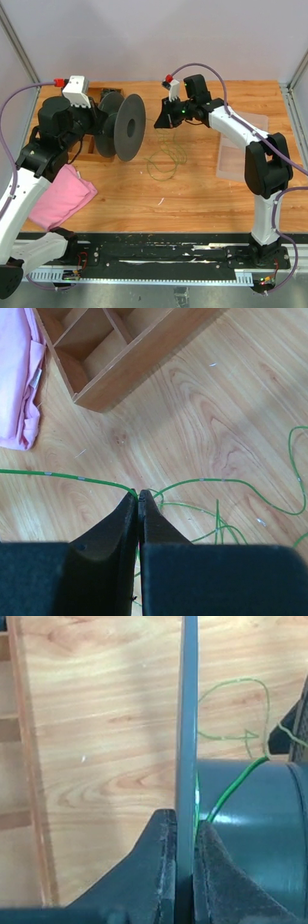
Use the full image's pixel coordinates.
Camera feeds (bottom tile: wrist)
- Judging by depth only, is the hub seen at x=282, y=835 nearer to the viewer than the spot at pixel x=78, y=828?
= Yes.
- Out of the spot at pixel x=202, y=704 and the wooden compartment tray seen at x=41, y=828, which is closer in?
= wooden compartment tray seen at x=41, y=828
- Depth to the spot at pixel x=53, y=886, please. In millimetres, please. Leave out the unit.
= 448
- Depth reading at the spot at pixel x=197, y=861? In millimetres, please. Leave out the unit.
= 106
